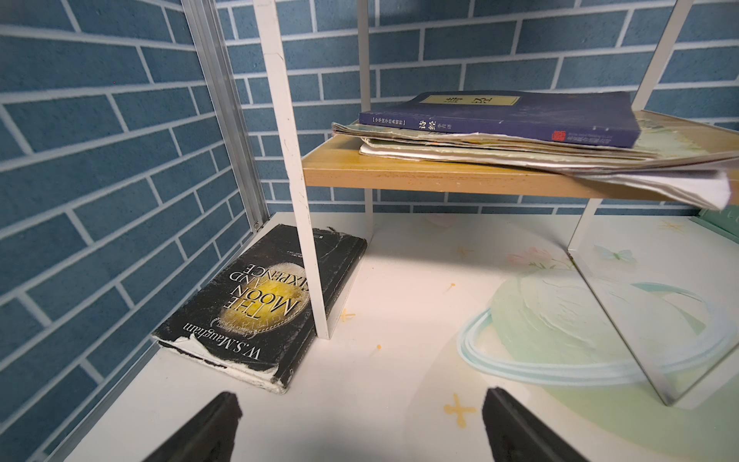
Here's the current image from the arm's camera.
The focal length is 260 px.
[INFO] the black book at (259, 303) along-axis offset from the jaw tips: 6.4 inches.
[INFO] the black book at (259, 303) side relative to gripper (left/right): Left.
